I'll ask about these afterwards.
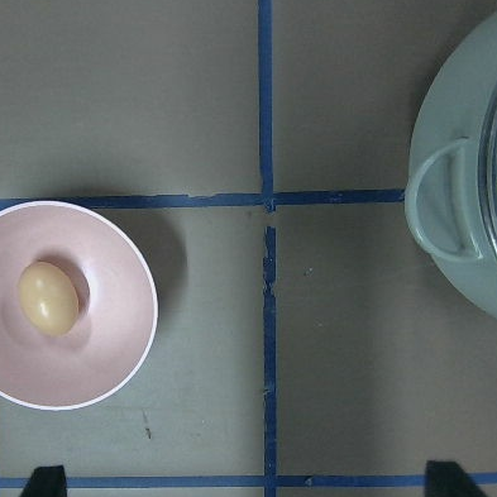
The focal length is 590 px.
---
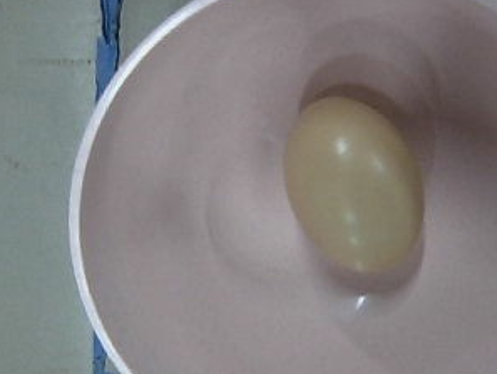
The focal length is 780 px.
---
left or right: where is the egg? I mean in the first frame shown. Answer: Left.
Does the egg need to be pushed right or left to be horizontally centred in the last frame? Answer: Left.
